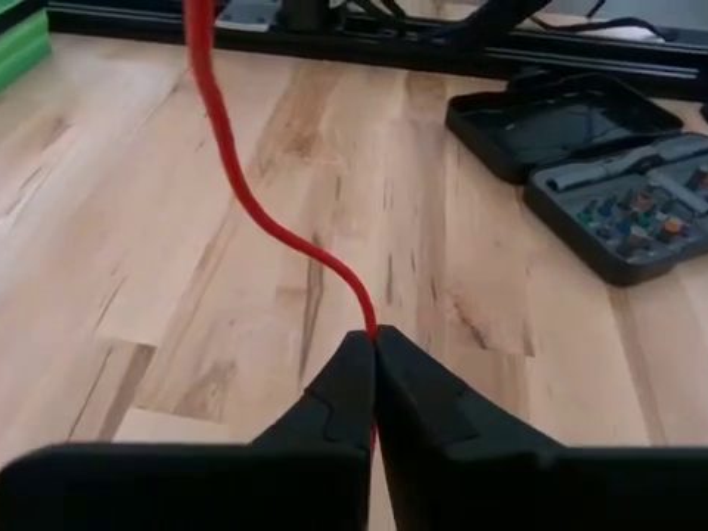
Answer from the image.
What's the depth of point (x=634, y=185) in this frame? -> Estimated at 30.5 cm.
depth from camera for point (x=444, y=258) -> Estimated at 27.7 cm.
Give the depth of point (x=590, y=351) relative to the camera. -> Somewhere near 24.1 cm.
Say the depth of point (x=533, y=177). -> That's 30.8 cm.
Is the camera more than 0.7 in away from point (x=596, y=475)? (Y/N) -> Y
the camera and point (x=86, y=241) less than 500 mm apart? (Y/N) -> Y
